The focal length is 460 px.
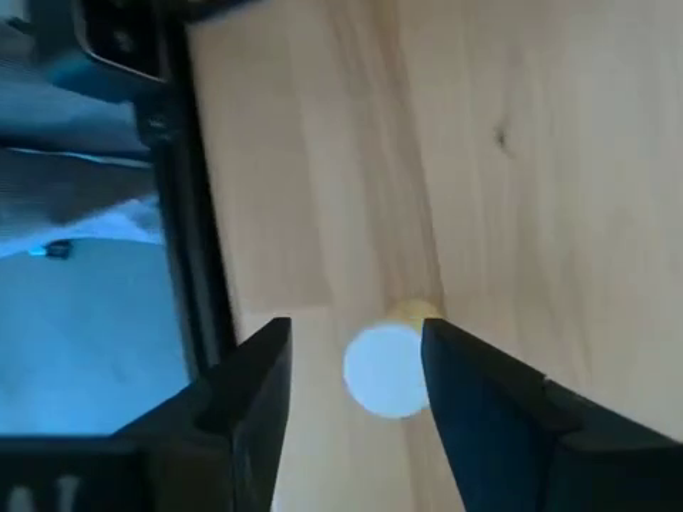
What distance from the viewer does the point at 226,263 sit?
20.8 cm

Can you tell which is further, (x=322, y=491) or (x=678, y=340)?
(x=322, y=491)

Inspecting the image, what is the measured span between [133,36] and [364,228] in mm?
122

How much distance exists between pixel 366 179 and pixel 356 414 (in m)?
0.10

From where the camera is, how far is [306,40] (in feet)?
0.63

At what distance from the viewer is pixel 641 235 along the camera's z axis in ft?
0.52

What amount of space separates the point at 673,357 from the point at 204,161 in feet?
0.65

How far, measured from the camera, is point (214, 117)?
0.21 m

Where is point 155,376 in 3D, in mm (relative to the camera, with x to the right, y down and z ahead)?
(-481, 311, 1171)

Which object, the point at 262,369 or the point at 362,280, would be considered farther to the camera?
the point at 362,280

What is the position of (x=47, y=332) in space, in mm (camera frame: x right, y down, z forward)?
(-849, 220, 1284)

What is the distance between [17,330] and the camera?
1.32 metres

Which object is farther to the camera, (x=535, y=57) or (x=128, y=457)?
(x=535, y=57)

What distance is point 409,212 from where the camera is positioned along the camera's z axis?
0.18m

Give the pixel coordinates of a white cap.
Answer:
[389,366]

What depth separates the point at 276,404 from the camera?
3.12 inches

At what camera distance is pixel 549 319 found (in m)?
0.17

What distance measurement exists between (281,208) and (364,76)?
6.4cm
